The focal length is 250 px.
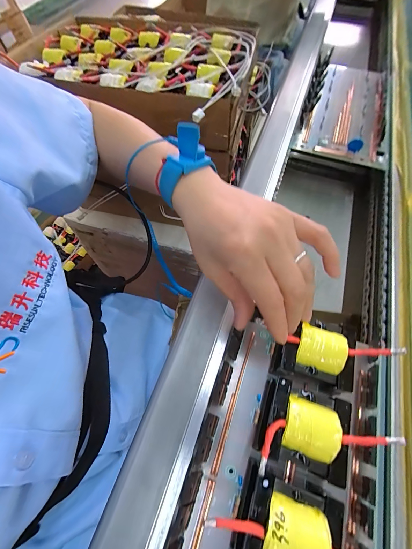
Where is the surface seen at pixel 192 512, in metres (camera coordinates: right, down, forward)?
(-0.010, 0.176, 0.183)

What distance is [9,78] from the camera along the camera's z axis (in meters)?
0.197

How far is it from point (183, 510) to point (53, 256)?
21.0 cm

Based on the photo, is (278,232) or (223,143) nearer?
(278,232)

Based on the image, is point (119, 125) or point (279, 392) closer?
point (279, 392)

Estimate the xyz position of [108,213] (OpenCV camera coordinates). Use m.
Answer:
(-0.241, -0.151, 0.614)

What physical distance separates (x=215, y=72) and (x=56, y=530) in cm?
58.6

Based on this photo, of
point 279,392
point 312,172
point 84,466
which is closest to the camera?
point 279,392

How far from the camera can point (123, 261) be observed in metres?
0.693

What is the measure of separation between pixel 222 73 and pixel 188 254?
33.5cm

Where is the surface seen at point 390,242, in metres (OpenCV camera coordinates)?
(0.223, -0.038, 0.300)

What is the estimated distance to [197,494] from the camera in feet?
0.617

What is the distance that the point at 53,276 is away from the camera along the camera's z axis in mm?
179

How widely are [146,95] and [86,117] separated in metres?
0.116

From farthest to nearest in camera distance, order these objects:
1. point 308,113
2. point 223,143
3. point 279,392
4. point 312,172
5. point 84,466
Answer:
point 312,172 > point 308,113 > point 223,143 > point 84,466 > point 279,392

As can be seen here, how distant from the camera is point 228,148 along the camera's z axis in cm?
37.7

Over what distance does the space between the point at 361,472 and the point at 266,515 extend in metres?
0.097

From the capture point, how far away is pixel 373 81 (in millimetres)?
483

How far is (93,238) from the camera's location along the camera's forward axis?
2.138 ft

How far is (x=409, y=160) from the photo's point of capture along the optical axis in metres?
0.343

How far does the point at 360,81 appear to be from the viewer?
48.6cm

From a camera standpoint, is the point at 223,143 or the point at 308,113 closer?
the point at 223,143

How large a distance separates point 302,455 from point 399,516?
89 mm
